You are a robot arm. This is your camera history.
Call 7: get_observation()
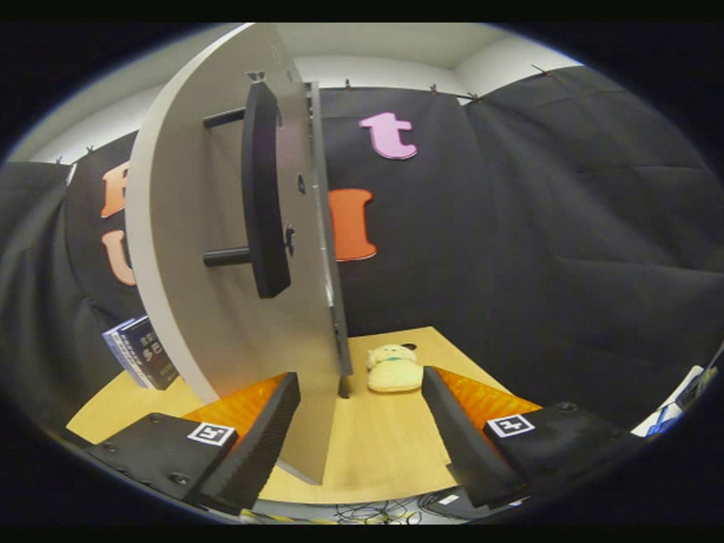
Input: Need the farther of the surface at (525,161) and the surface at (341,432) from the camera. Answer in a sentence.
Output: Of the surface at (525,161) and the surface at (341,432), the camera is farther from the surface at (525,161).
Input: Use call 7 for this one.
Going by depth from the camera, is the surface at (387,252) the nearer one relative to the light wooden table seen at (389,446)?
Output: no
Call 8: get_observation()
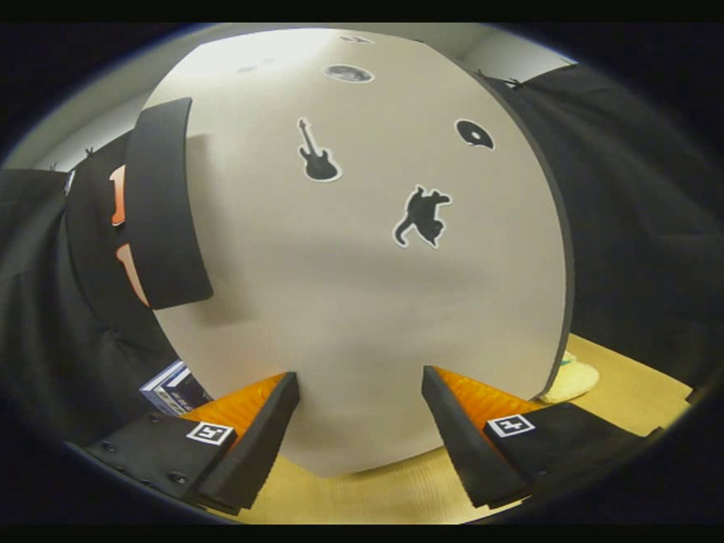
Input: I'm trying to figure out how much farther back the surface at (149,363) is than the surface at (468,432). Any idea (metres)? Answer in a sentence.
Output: The front-to-back separation from the surface at (468,432) back to the surface at (149,363) is 0.57 m.
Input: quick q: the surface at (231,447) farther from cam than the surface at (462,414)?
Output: no
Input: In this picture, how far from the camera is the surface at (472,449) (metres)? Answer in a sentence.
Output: The camera sees the surface at (472,449) at a depth of 0.07 m.
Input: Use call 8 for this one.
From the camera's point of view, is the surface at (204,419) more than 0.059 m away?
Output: yes
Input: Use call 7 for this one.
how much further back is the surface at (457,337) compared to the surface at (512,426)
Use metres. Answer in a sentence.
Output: The distance from the camera to the surface at (457,337) minus the distance to the surface at (512,426) comes out to 1.01 m.
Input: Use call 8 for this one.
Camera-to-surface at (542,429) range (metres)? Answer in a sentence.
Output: The estimated depth of the surface at (542,429) from the camera is 0.06 m.
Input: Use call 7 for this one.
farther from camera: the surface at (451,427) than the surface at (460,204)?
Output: no
